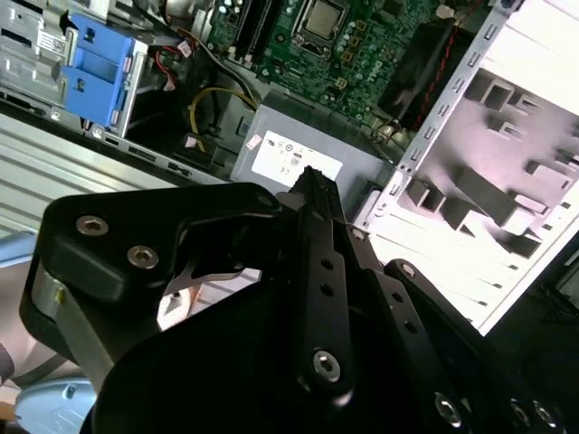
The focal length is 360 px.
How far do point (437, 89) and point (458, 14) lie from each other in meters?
0.146

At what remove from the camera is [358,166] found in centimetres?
34.5

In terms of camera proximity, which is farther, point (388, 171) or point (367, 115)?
point (367, 115)

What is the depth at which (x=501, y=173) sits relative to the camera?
496mm

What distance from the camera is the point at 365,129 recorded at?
1.545 ft

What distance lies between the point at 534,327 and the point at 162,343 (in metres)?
1.939

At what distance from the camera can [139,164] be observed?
0.337m

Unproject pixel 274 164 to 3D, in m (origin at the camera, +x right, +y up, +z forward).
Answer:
(-0.013, 0.048, 0.345)

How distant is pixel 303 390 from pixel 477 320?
659 millimetres

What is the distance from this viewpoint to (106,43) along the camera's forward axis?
294 mm

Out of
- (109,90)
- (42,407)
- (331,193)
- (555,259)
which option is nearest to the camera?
(331,193)

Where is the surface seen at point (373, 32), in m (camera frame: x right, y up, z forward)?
(0.100, 0.216, 0.422)

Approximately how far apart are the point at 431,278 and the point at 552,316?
1.374m

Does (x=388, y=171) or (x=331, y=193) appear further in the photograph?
(x=388, y=171)

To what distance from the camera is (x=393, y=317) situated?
3.41 inches

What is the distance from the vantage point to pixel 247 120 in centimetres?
48.0

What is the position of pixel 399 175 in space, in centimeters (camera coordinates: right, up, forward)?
(10.3, 3.6, 33.3)

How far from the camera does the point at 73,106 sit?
1.035ft

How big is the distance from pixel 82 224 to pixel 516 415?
104 mm

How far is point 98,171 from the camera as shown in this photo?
33.7cm

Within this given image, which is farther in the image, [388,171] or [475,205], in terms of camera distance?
[475,205]

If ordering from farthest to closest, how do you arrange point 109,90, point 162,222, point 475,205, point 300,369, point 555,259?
point 555,259
point 475,205
point 109,90
point 162,222
point 300,369

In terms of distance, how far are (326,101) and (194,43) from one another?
171 millimetres
